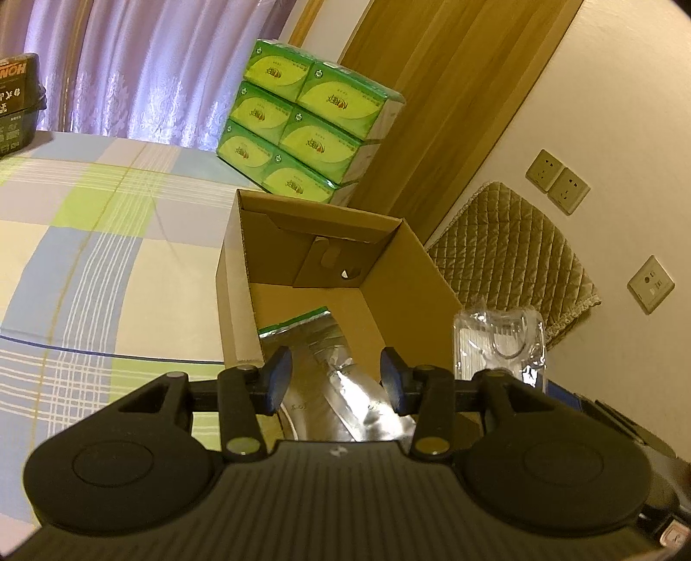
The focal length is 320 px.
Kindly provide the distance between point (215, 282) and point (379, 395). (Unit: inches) 9.9 in.
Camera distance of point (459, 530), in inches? 1.5 in.
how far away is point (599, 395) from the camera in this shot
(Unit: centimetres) 48.6 cm.
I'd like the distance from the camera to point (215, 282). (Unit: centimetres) 37.1 cm.
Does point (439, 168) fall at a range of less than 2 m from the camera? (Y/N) Y.
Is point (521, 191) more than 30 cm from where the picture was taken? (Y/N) Y.
